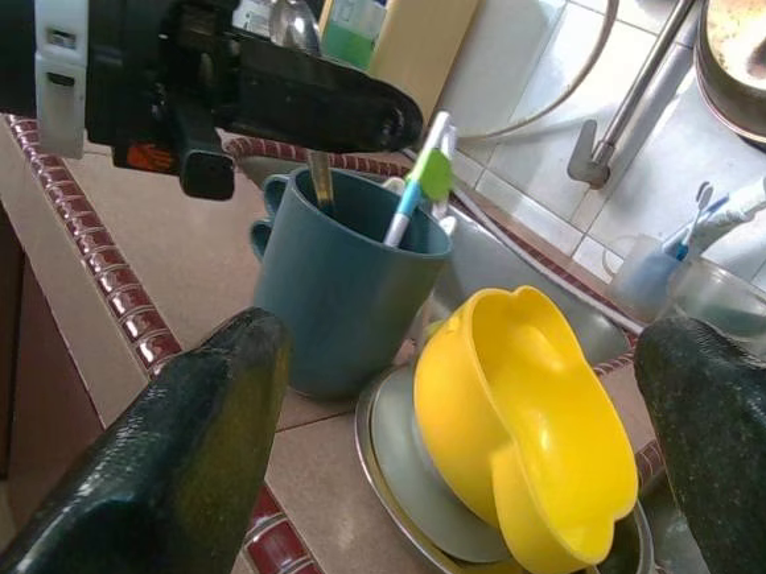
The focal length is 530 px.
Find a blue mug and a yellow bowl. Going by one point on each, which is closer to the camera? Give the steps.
Blue mug: at (346, 297), depth ≈ 23.5 cm
Yellow bowl: at (527, 429), depth ≈ 26.1 cm
Depths: 23.5 < 26.1
Closer to the camera: blue mug
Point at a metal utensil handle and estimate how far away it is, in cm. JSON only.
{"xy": [322, 178], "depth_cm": 24.3}
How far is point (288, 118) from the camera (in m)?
0.183
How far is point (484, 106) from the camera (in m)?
0.777
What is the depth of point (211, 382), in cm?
6.8
